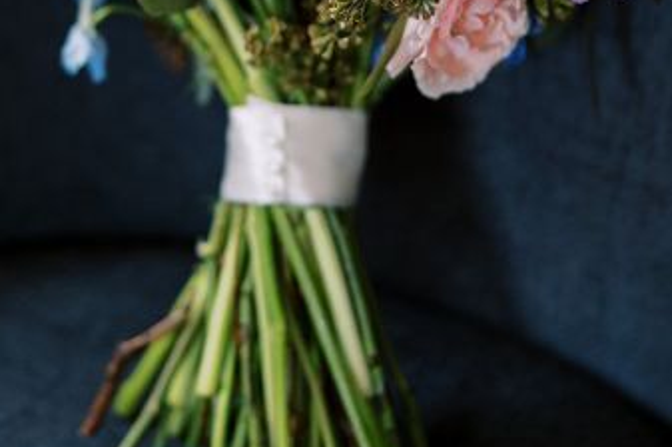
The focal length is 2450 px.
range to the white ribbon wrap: 98 cm
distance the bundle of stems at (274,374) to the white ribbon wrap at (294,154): 9 cm
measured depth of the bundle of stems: 98 cm
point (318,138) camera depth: 98 cm
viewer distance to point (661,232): 105 cm
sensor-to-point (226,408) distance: 99 cm
